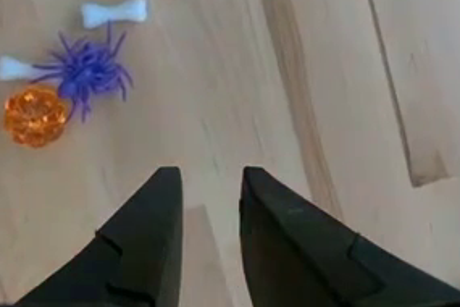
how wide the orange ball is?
0.024 meters.
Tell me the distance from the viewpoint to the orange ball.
0.195 meters.
